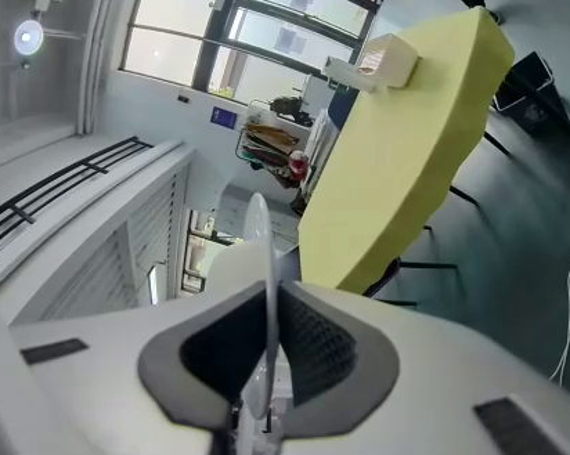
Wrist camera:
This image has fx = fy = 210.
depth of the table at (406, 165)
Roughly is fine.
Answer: 0.49 metres
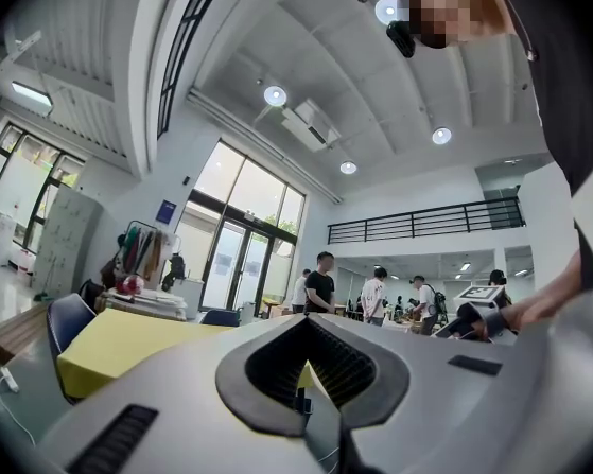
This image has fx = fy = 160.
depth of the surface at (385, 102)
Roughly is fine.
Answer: 3.31 metres
